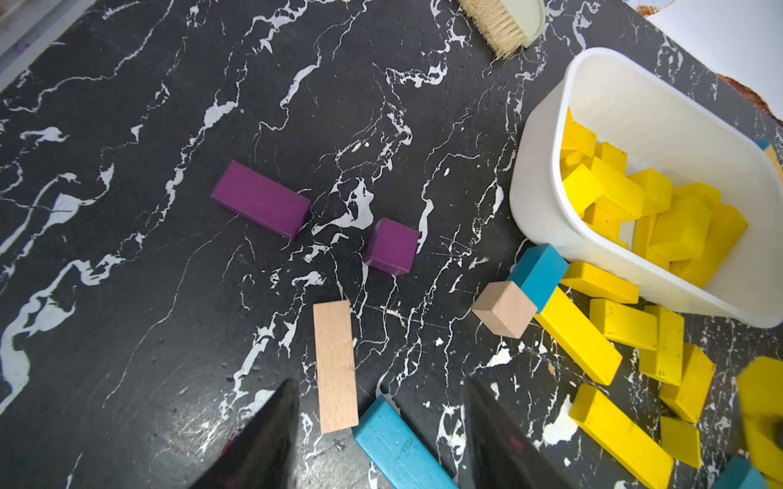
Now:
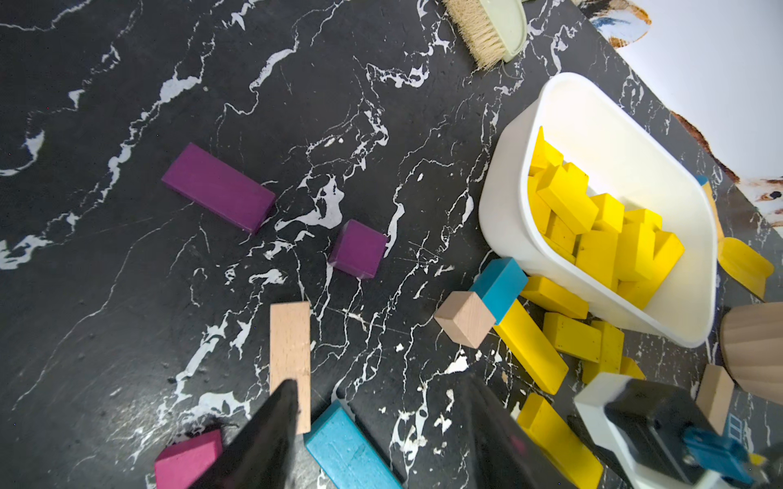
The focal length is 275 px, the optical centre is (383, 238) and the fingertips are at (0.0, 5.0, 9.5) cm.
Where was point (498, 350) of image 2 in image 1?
[542, 341]
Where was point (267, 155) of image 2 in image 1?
[300, 165]
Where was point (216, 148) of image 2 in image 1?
[255, 164]
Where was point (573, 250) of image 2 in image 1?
[617, 232]
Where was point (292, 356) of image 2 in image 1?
[336, 353]
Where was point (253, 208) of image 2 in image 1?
[291, 216]
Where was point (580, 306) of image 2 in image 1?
[629, 291]
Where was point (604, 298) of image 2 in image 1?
[657, 281]
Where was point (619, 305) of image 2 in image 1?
[676, 286]
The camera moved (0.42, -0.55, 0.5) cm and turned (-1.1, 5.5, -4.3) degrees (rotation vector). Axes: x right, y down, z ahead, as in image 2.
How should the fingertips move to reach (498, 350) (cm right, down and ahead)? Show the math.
Same point in image 1: (542, 341)
Lens distortion: small, but non-square pixels can throw off triangulation
Depth: about 24.3 cm
Right of the camera: about 10.2 cm
Down from the camera: about 9.3 cm
Offset = (right, down, depth) - fingertips = (10.2, 9.3, 24.3) - (0.0, 5.0, 9.5) = (10.2, 4.3, 14.8) cm
Between the fingers? no
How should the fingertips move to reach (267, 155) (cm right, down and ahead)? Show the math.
Same point in image 1: (300, 165)
Lens distortion: small
Corrected for the turn = (300, 165) rotated by (1.1, -5.5, 4.3) degrees = (276, 149)
Parallax in x = 276 - 267 = 9 px, too small to triangulate
Depth: about 20.0 cm
Right of the camera: about -8.4 cm
Down from the camera: about -5.7 cm
Offset = (right, down, depth) - fingertips = (-8.4, -5.7, 20.0) - (0.0, 5.0, 9.5) = (-8.4, -10.7, 10.5) cm
Between the fingers? no
